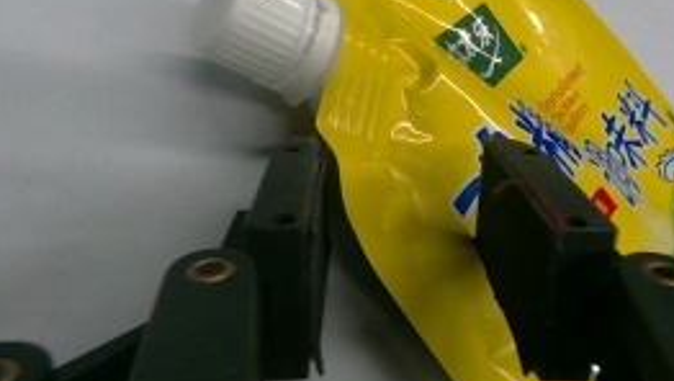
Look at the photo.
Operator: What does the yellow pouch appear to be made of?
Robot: The yellow pouch appears to be made of flexible, glossy plastic film.
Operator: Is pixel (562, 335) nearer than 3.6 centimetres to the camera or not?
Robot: No.
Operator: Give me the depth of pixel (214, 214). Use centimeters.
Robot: It's about 11 centimetres away.
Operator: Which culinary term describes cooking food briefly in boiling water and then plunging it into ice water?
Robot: Blanching
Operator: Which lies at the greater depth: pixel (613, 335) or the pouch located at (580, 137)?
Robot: My answer is the pouch located at (580, 137).
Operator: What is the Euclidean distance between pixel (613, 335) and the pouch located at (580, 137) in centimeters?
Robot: About 8 centimetres.
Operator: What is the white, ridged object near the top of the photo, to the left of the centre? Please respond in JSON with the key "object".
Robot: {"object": "screw cap"}
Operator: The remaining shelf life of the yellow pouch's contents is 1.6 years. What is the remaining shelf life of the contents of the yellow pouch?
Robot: The remaining shelf life of the contents is 1.6 years.
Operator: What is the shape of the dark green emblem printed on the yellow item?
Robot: The dark green emblem is approximately square.
